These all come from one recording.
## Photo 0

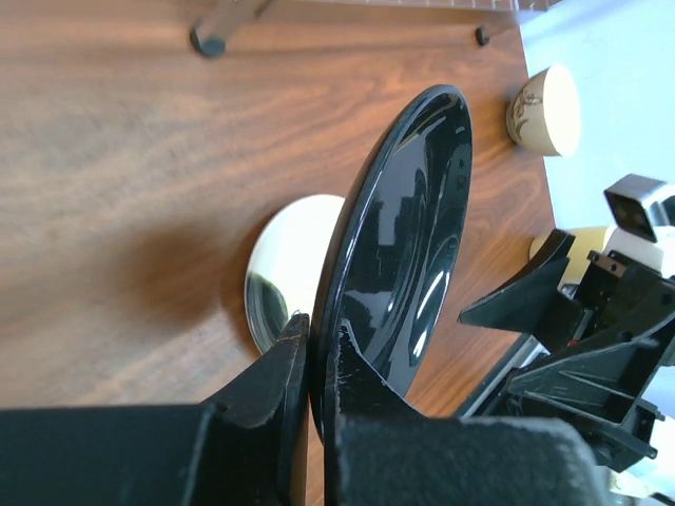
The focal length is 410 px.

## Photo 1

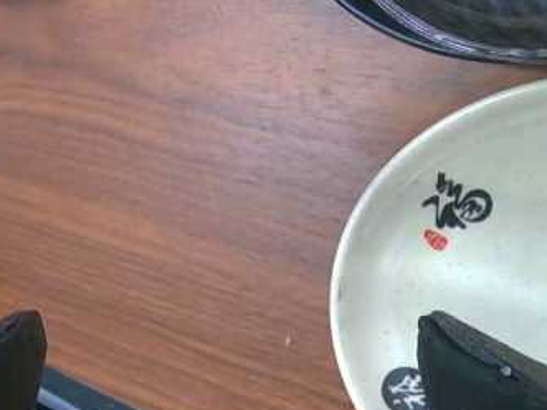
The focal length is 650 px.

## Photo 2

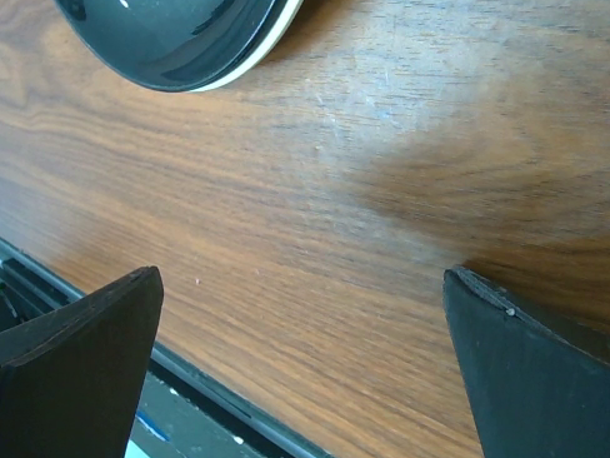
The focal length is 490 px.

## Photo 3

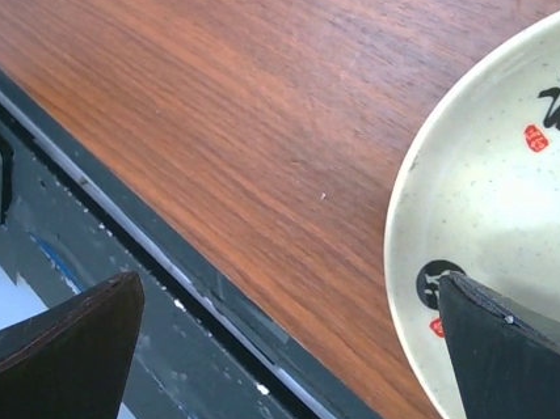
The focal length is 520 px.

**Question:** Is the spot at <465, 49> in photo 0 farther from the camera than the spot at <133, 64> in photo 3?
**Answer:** Yep.

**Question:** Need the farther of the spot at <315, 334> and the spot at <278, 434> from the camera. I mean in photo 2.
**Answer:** The spot at <278, 434>.

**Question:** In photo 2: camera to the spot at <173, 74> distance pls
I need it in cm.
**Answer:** 16.1 centimeters.

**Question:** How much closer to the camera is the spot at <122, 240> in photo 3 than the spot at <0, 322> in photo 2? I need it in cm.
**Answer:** 18.3 centimeters.

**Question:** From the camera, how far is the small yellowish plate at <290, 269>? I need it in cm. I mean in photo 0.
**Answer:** 32.4 centimeters.

